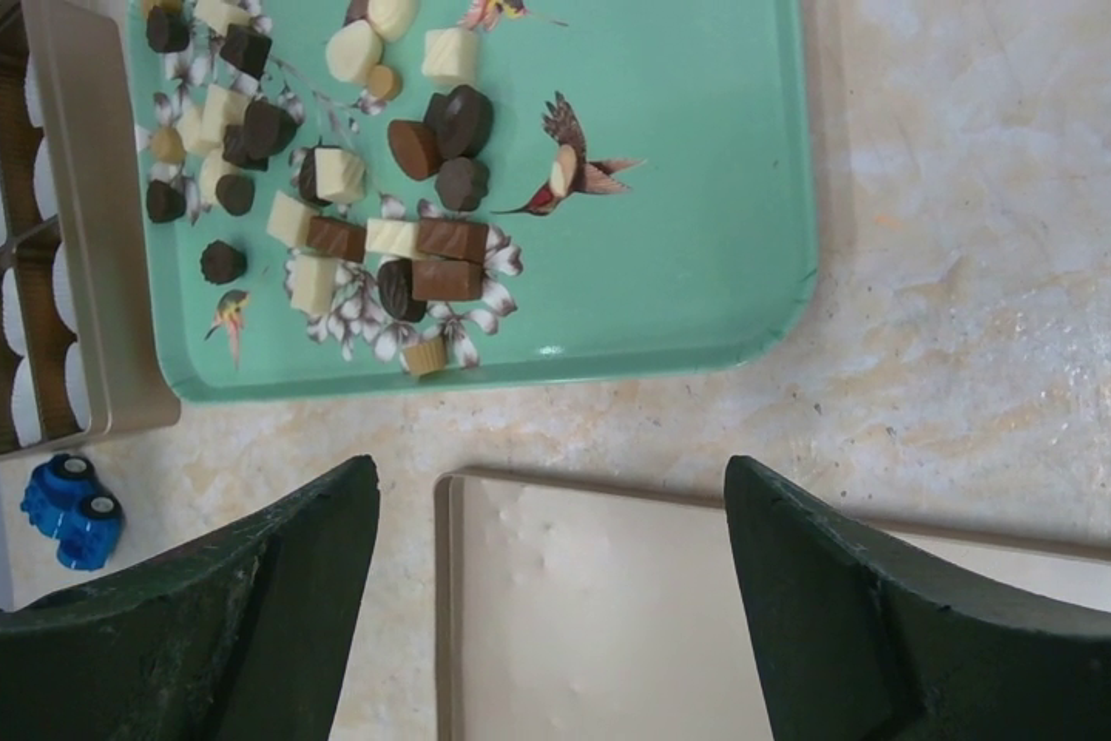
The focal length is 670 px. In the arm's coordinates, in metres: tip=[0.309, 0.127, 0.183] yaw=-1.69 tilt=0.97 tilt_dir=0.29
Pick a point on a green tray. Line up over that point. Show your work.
Green tray: pixel (653, 281)
Where the gripper would land: (745, 419)
Gap right in the picture ≈ -0.041 m
Gap up in the picture ≈ 0.063 m
Picture right, in the arm's axes = (cos(yaw), sin(yaw)) = (cos(-1.69), sin(-1.69)) = (-0.119, -0.993)
Picture up, in the arm's axes = (-sin(yaw), cos(yaw)) = (0.993, -0.119)
Move = gap right × picture right + gap up × picture up = -0.041 × (-0.119, -0.993) + 0.063 × (0.993, -0.119) = (0.067, 0.033) m
Goal = tip + move = (0.309, 0.127) + (0.067, 0.033) = (0.376, 0.160) m
Distance to move = √(0.067² + 0.033²) = 0.075 m
Lined up before moving (within 0.02 m)? 0.075 ≥ 0.02, so no
